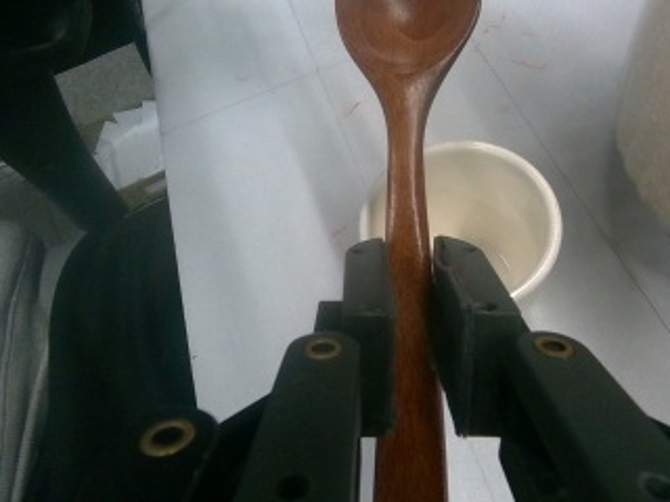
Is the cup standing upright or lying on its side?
The cup is standing upright.

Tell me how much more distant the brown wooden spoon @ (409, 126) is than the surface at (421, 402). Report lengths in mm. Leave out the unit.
23

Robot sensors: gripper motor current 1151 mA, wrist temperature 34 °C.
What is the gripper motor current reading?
The gripper motor current reads 1151 mA.

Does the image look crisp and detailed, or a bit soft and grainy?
It looks a bit soft and grainy.

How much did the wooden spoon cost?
The photo gives no way to tell what the spoon cost.

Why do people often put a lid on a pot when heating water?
A lid keeps the heat in, so the water boils sooner.

